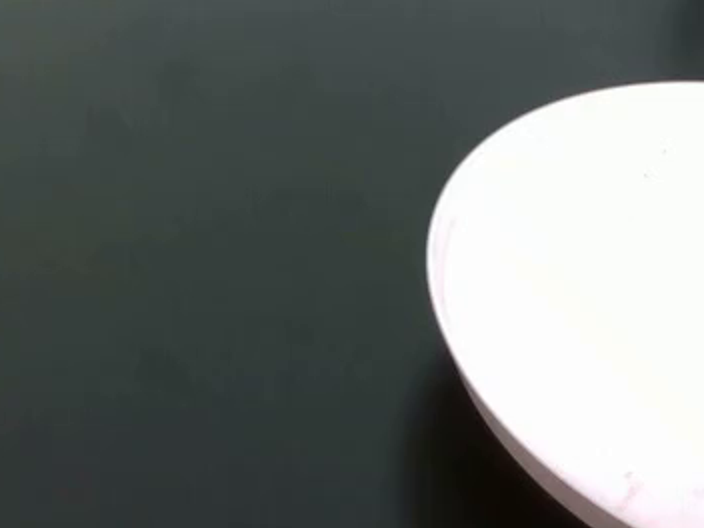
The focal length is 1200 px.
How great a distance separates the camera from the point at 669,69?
462 mm

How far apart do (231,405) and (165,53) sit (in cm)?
18.2

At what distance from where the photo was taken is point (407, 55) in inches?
18.19

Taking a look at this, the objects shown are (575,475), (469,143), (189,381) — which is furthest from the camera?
(469,143)

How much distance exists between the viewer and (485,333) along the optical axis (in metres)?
0.30

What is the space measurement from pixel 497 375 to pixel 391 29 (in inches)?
8.88

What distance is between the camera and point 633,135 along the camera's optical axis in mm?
356

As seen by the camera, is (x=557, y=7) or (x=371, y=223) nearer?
(x=371, y=223)

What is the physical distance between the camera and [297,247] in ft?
1.23

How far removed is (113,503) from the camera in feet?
0.98

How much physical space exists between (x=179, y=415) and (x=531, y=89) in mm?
199

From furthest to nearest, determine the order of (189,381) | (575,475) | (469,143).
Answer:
1. (469,143)
2. (189,381)
3. (575,475)

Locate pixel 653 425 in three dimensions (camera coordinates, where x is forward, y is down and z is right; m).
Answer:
(0.307, 0.041, 0.076)

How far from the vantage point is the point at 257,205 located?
1.273ft

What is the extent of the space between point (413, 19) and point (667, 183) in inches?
6.40

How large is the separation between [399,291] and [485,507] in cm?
8.1

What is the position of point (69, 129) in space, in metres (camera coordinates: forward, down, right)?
(0.417, -0.047, -0.098)

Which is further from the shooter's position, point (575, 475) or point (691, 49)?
point (691, 49)

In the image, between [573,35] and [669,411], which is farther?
[573,35]

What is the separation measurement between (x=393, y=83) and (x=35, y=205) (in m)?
0.14

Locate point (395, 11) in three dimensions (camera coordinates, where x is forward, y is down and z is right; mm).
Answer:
(488, -103, 17)

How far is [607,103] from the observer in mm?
356

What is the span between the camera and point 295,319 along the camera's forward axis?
0.35m
